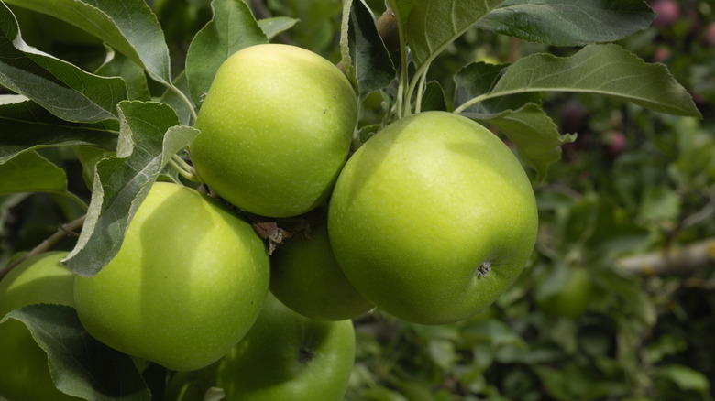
The estimated distance from the green apple located at 433,218 to the spot at pixel 152,308 is 102 mm.
A straight line from the green leaf located at 597,79 to the spot at pixel 412,189 would be 95 mm long.
The vector from the spot at pixel 321,124 to the spot at pixel 381,212 has a length of 39 mm.
Along the camera's viewing axis, the green apple located at 433,218 is 301 mm out.
The spot at pixel 321,124 is at a depth of 315 mm.
From where the picture was taken, the green leaf located at 597,79 is about 343 mm away.
The spot at pixel 381,212 has a depth from the camera of 305 mm.
